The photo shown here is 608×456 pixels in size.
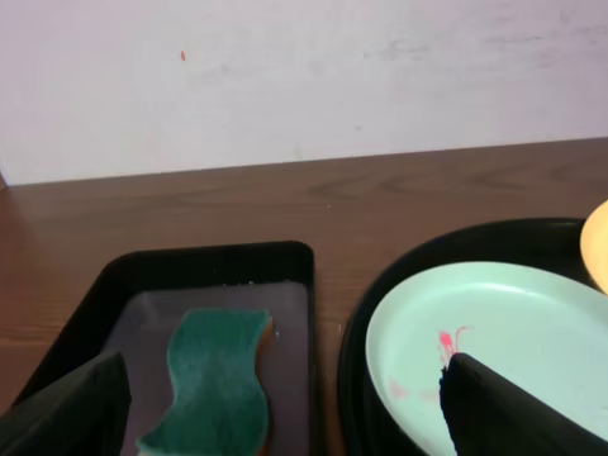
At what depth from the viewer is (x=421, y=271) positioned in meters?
0.361

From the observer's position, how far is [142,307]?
0.369 metres

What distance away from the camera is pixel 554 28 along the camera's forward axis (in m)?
0.520

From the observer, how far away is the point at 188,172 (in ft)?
2.066

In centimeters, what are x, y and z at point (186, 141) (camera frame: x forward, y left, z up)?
(60.2, 17.4, 12.9)

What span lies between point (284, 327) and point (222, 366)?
0.245ft

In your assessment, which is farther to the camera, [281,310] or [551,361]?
[281,310]

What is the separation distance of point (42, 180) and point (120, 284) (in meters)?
0.400

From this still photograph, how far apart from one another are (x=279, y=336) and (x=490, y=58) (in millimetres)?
452

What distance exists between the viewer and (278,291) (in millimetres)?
369

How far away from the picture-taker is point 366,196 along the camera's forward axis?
504 mm

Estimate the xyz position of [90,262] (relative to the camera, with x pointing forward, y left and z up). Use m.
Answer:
(0.443, 0.237, -0.039)

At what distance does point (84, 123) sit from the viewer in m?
0.590

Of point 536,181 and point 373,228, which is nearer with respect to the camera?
point 373,228

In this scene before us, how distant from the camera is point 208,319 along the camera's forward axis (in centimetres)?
30.4

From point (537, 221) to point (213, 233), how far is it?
0.331 meters

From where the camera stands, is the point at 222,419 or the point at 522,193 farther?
the point at 522,193

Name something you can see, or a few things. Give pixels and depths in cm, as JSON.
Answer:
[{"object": "white wall", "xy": [319, 76], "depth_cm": 54.9}]
